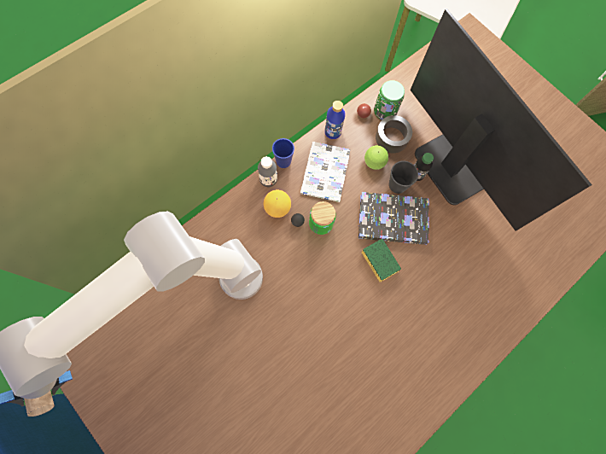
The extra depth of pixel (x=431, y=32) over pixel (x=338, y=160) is 1.0 m.
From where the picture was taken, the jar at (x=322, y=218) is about 1.2 m away.
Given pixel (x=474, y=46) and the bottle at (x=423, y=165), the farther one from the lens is the bottle at (x=423, y=165).
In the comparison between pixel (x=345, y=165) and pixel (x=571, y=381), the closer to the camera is pixel (x=345, y=165).
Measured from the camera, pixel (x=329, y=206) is 1.2 m away.
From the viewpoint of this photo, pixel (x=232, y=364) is 1.2 m away.
